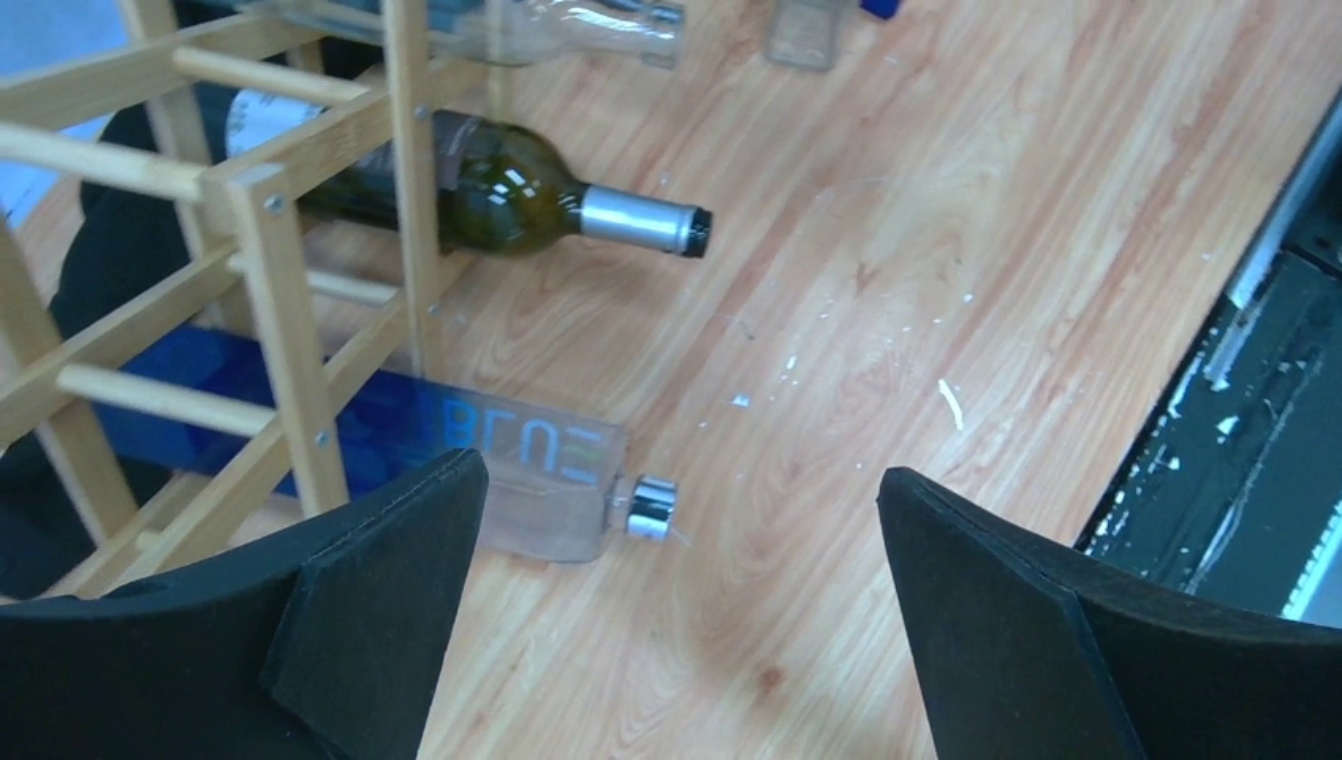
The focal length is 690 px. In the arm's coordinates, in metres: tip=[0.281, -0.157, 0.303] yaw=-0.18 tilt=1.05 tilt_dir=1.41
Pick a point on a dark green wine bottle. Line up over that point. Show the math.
Dark green wine bottle: at (473, 176)
Going straight down, the gripper lands at: (701, 498)
Gap right in the image ≈ -0.119 m
Gap up in the image ≈ 0.160 m
Image right, in the arm's axes = (cos(yaw), sin(yaw)) = (cos(-0.18), sin(-0.18)) = (0.984, -0.179)
Image up, in the arm's axes = (-sin(yaw), cos(yaw)) = (0.179, 0.984)
Move = gap right × image right + gap up × image up = -0.119 × (0.984, -0.179) + 0.160 × (0.179, 0.984) = (-0.088, 0.179) m
Target = tip + move = (0.281, -0.157) + (-0.088, 0.179) = (0.193, 0.022) m
Distance to move = √((-0.088)² + 0.179²) = 0.199 m
Lined up before moving (within 0.02 m)? 0.199 ≥ 0.02, so no
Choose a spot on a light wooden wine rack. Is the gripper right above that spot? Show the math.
Light wooden wine rack: at (287, 323)
Going straight down, the gripper lands at: (701, 498)
Gap right in the image ≈ -0.146 m
Gap up in the image ≈ 0.056 m
Image right, in the arm's axes = (cos(yaw), sin(yaw)) = (cos(-0.18), sin(-0.18)) = (0.984, -0.179)
Image up, in the arm's axes = (-sin(yaw), cos(yaw)) = (0.179, 0.984)
Move = gap right × image right + gap up × image up = -0.146 × (0.984, -0.179) + 0.056 × (0.179, 0.984) = (-0.134, 0.081) m
Target = tip + move = (0.281, -0.157) + (-0.134, 0.081) = (0.147, -0.076) m
Distance to move = √((-0.134)² + 0.081²) = 0.157 m
Lined up (within 0.02 m)? 0.157 ≥ 0.02, so no
